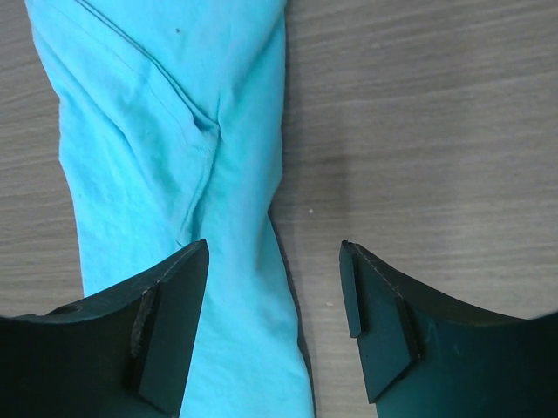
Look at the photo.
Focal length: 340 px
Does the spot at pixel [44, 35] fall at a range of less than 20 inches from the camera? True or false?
True
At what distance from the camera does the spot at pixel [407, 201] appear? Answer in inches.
8.2 inches
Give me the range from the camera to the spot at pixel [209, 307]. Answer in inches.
9.2 inches
